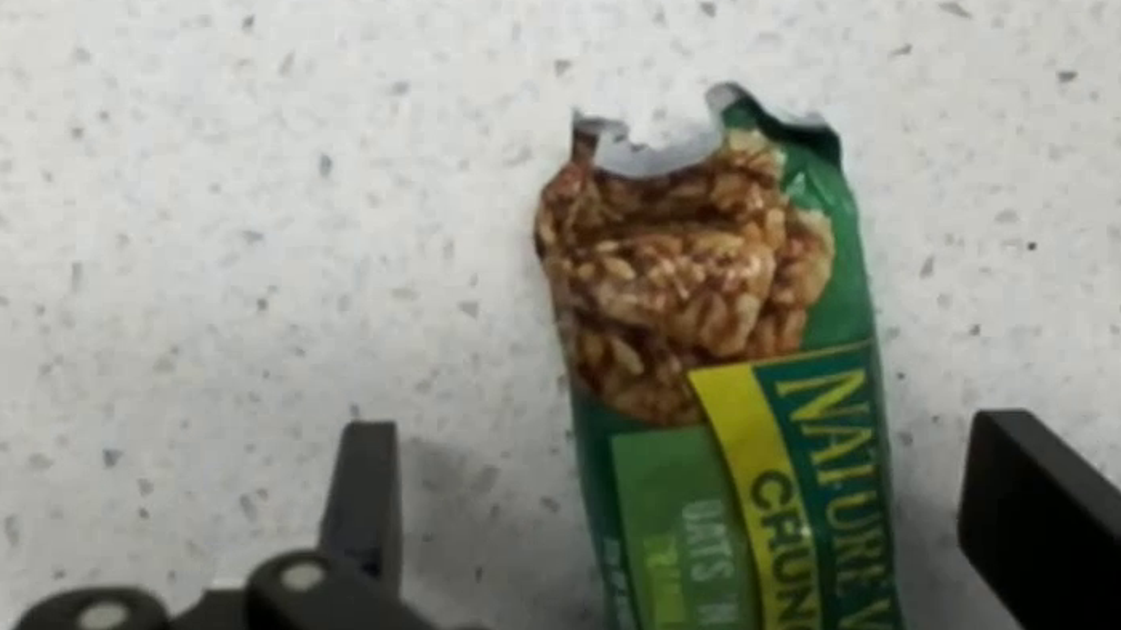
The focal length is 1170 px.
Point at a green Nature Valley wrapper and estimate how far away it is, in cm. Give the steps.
Pixel: (694, 234)
Edge pixels: (576, 436), (880, 388)
Span in the image = √((880 − 576)² + (436 − 388)²) = 308 px
Actual span ≈ 3.9 cm
Depth = focal length × actual span / span in the image = 1170 × 3.9 / 308 = 14.8 cm
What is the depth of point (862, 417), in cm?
14.9
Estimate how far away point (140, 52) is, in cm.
16.4
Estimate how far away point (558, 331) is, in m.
0.155
